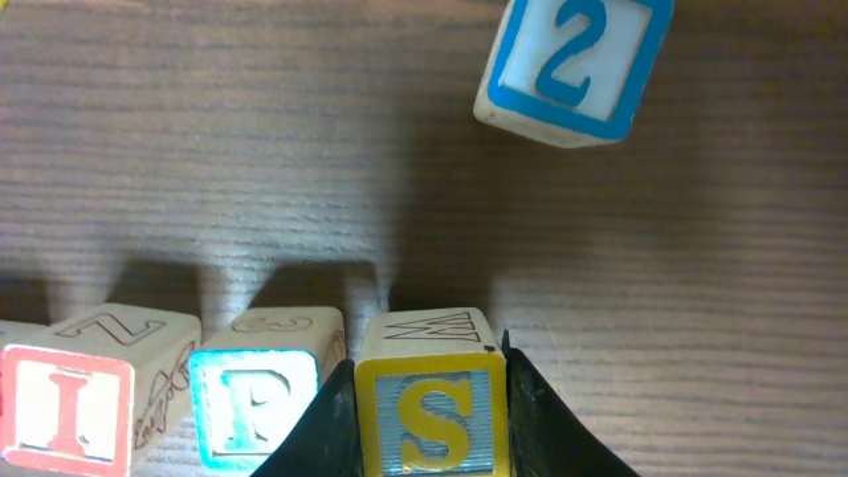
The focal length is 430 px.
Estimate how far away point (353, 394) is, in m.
0.080
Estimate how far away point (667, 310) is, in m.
0.121
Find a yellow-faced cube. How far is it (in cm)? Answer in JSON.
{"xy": [431, 366], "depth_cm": 8.3}
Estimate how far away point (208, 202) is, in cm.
12.0
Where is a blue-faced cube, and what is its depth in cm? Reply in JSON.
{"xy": [575, 51], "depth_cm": 8.3}
